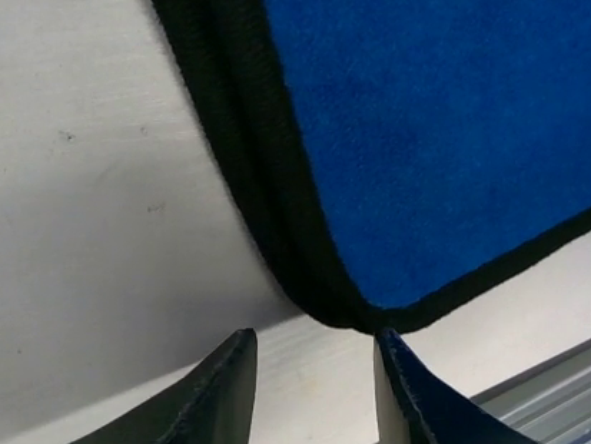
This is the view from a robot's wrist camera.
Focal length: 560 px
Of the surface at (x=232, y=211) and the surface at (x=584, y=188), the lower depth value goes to the surface at (x=232, y=211).
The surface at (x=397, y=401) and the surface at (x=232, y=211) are 6 cm apart.
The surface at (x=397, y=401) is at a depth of 9 cm.
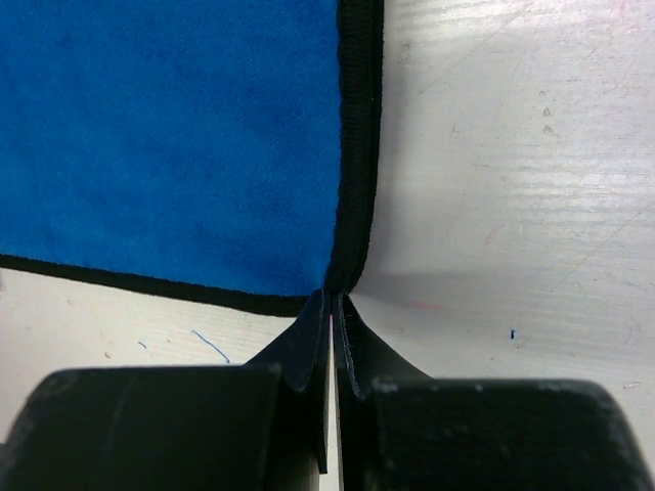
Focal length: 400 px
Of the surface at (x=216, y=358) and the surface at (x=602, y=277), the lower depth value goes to the surface at (x=602, y=277).
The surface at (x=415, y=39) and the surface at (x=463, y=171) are 4 cm apart.
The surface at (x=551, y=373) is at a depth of 15 cm.
